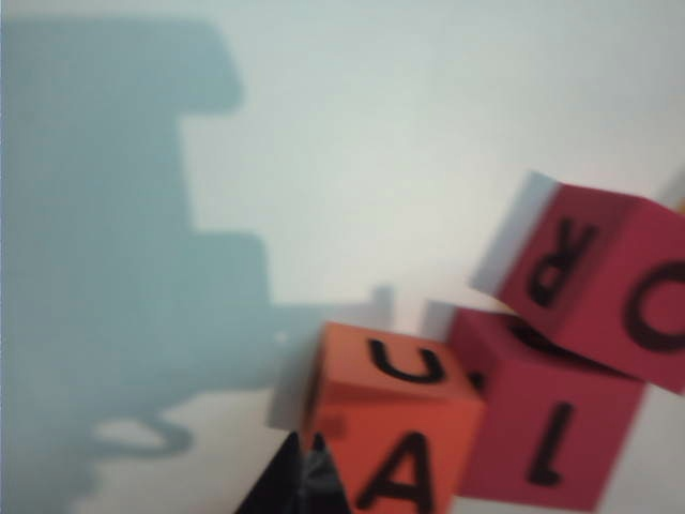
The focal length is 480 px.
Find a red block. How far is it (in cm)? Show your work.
Pixel: (595, 278)
Edge pixels: (585, 355), (646, 199)
Apparent size = sqrt((646 - 585)^2 + (355 - 199)^2) = 168 px
True size: about 5.0 cm
Depth = focal length * true size / apparent size = 480 * 5.0 / 168 = 14.3 cm
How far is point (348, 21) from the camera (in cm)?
17.1
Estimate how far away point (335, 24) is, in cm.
17.1
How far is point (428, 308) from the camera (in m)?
0.20
